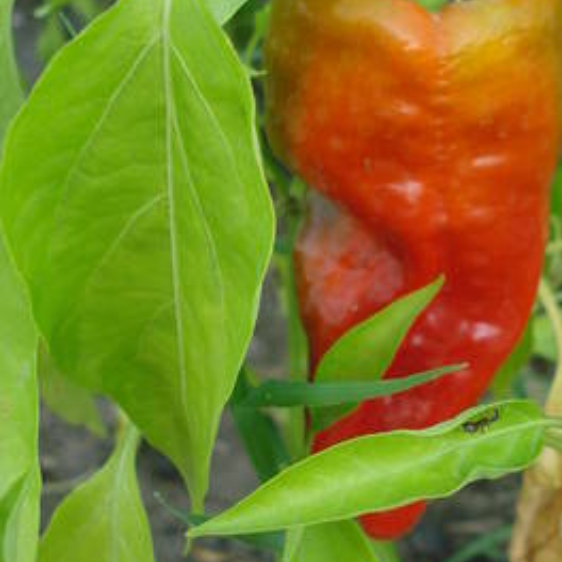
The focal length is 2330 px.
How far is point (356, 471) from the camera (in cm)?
44.2
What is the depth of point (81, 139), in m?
0.45
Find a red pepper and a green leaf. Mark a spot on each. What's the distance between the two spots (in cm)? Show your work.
Red pepper: pixel (420, 167), depth ≈ 50.5 cm
Green leaf: pixel (386, 473), depth ≈ 44.2 cm
Difference in the image plane ≈ 5.9 cm
Depth difference = 50.5 − 44.2 = 6.3 cm
Distance = √(difference in the image plane² + depth difference²) = √(5.9² + 6.3²) = 8.6 cm
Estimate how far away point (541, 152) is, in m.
0.52
